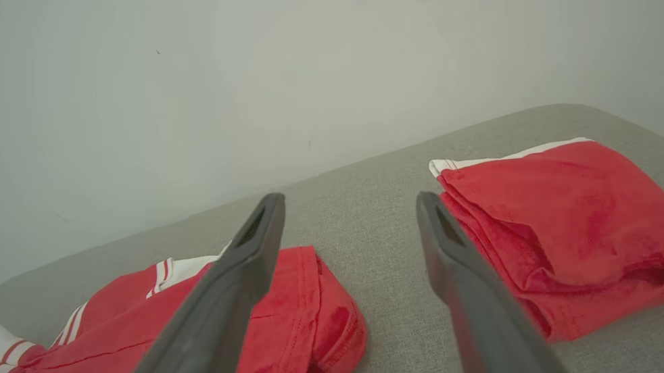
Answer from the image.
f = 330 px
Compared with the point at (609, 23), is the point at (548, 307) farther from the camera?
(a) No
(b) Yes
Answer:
a
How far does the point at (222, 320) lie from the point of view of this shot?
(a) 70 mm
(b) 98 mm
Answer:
a
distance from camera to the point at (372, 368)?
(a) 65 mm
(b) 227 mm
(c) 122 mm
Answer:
b
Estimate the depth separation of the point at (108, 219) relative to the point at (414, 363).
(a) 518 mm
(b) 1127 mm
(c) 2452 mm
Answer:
a
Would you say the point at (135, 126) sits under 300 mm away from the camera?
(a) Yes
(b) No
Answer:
b
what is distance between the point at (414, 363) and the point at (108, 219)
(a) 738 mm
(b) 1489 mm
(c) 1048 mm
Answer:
a
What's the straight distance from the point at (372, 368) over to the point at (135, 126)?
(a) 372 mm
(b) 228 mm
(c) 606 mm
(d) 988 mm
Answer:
c
